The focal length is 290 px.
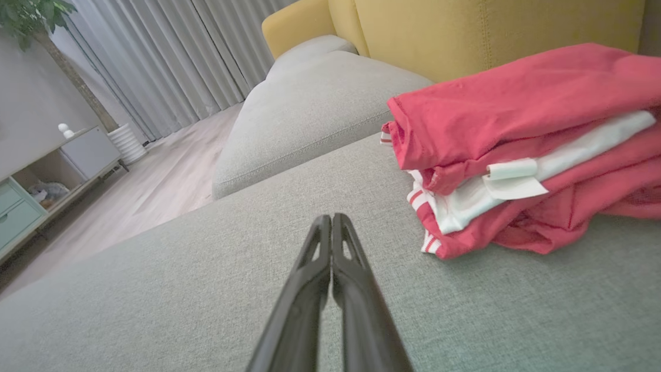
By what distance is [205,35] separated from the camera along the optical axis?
3203 mm

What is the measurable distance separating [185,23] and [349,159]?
361.3 centimetres

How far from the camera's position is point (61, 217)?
7.602 ft

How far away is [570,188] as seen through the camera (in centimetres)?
16.1

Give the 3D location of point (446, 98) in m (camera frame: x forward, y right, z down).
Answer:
(0.220, 0.087, -0.065)

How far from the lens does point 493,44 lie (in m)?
0.490

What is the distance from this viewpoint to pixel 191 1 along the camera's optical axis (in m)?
3.042

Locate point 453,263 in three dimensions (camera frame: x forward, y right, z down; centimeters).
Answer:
(18.2, 7.8, 4.9)

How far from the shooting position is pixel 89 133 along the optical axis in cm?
242.2

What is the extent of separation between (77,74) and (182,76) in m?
0.983

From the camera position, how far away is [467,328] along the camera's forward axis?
0.490 ft

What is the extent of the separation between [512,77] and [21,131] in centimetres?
329.2

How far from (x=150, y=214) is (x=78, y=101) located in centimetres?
219.7

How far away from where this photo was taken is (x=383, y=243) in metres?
0.215

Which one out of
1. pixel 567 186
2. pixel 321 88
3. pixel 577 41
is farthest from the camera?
pixel 321 88

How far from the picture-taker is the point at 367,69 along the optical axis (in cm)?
80.5

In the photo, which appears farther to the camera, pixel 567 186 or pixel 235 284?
pixel 235 284

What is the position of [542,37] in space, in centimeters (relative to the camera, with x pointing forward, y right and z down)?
(47.1, 34.4, -24.1)

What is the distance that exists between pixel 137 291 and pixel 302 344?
0.989 ft

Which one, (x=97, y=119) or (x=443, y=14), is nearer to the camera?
(x=443, y=14)

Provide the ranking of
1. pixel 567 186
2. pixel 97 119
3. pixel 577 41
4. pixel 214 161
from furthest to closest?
pixel 97 119
pixel 214 161
pixel 577 41
pixel 567 186

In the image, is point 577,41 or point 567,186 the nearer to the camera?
point 567,186

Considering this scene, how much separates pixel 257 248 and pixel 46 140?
3191 mm
